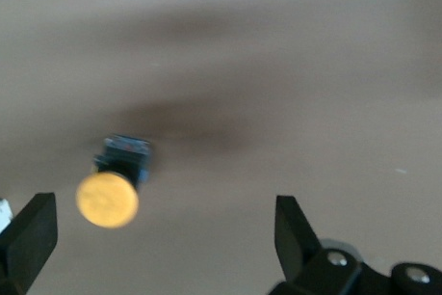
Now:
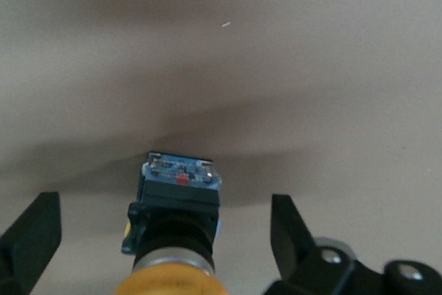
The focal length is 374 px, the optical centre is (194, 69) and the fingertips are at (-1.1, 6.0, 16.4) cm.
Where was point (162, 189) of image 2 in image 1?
[115, 151]
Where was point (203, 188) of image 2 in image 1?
[137, 152]
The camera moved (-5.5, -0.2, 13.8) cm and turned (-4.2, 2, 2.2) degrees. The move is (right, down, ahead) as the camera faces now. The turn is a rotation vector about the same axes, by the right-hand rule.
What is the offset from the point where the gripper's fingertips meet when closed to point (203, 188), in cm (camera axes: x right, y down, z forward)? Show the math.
Same point in image 1: (137, 152)
Lens distortion: small
Corrected for the turn = (137, 152) rotated by (4.2, -2, -2.2) degrees = (127, 126)
Disparity in x = 127 - 203 = -76 px
Pixels from centre = 127 - 194 = -67 px
Depth = (focal length * move right - pixels from centre * move ahead) / disparity = (374 * (-5.5) - (-67) * 13.8) / (-76) = (-2057 - (-924.6)) / (-76) = -1132.4 / (-76) = 14.9 cm
Right of the camera = (x - centre x) * depth / focal length = (203 - 194) * 14.9 / 374 = 0.4 cm
Down from the camera = (y - centre y) * depth / focal length = (188 - 69) * 14.9 / 374 = 4.7 cm
Offset = (right, down, depth) - fingertips = (0.4, 4.7, 14.9) - (-1.1, 6.0, 16.4) = (1.5, -1.3, -1.5) cm
If I closed now, would that point be between the fingertips? maybe
